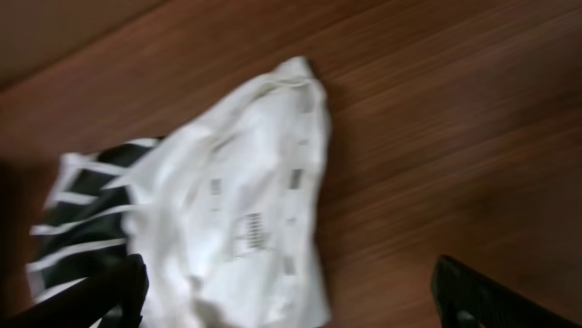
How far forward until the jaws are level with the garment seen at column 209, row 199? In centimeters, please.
11.5 cm from the fingertips.
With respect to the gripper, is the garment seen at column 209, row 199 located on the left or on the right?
I'd say left.
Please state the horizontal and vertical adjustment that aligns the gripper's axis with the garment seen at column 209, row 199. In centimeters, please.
Shift 6.1 cm left and 4.8 cm down.
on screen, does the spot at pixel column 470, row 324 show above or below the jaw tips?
The spot at pixel column 470, row 324 appears below the jaw tips in the camera image.
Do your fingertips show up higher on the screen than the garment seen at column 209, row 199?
No.
